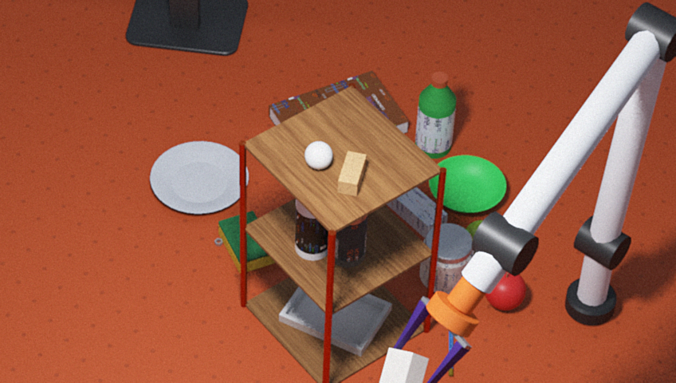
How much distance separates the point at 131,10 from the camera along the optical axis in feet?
12.42

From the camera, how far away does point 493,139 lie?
3.58 meters

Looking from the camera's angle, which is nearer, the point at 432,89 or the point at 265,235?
the point at 265,235

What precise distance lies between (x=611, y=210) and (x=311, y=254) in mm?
488

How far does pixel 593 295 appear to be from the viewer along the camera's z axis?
325.4 cm

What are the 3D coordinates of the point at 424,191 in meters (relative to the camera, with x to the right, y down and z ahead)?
(0.156, -0.001, 3.487)

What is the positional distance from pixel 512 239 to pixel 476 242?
0.179 ft

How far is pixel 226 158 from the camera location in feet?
11.51

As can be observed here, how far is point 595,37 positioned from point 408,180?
95.2cm

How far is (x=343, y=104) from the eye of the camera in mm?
3065

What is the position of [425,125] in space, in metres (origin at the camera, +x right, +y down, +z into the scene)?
(0.158, -0.119, 3.487)

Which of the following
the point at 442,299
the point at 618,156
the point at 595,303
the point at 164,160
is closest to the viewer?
the point at 442,299

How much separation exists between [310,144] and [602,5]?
1.05m

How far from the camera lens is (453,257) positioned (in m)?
3.26

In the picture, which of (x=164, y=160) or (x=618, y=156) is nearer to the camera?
(x=618, y=156)

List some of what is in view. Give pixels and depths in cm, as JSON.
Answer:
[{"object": "tray", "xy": [345, 324], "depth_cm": 326.4}, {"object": "jar", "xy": [448, 257], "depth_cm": 325.7}]

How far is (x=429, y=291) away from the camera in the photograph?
3187mm

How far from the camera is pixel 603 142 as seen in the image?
358.3 cm
